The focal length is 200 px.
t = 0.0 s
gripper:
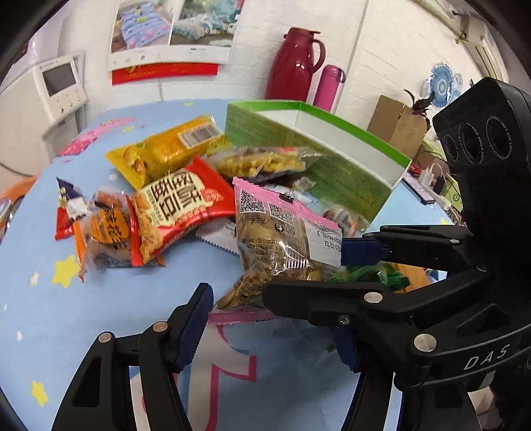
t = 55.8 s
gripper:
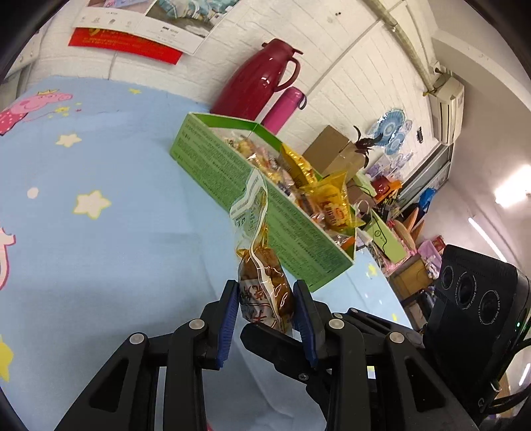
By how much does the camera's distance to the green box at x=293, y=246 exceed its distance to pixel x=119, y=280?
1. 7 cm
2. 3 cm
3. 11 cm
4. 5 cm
3
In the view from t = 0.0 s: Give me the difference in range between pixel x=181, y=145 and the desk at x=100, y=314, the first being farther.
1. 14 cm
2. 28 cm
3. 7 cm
3
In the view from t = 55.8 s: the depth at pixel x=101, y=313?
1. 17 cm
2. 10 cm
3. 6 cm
2
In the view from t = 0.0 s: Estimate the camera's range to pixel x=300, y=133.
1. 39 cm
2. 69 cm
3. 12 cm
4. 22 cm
4
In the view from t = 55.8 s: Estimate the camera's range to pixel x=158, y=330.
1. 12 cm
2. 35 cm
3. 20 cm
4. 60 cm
1
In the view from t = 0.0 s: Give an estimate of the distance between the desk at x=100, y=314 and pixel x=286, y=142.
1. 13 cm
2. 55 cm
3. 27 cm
3
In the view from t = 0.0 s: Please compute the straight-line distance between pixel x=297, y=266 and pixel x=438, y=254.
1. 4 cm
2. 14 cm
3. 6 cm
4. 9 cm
4
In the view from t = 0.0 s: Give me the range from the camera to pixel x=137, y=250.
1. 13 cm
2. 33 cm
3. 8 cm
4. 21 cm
1
